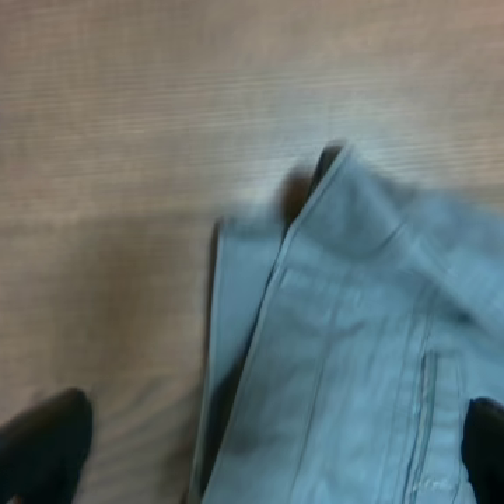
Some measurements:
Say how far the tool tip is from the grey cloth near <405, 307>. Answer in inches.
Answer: about 7.1 inches
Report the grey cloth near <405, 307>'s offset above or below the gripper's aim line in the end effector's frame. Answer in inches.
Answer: down: 2.8 inches
